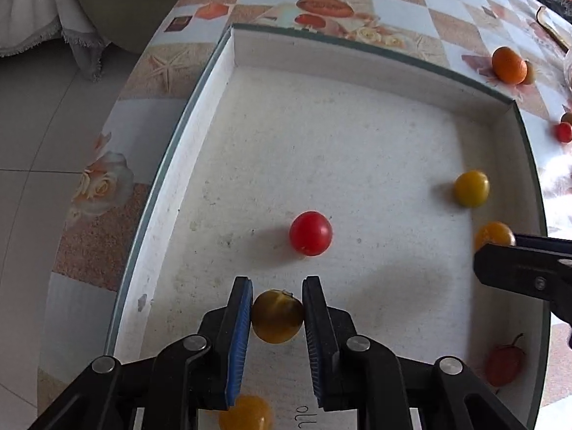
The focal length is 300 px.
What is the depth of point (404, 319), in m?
0.135
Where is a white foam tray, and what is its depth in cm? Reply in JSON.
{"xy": [373, 51], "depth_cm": 16.8}
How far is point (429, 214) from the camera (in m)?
0.157
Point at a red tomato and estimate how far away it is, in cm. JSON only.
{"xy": [311, 233], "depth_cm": 13.3}
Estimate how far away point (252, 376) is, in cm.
12.3
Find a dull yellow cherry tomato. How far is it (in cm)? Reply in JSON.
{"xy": [277, 316], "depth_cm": 10.9}
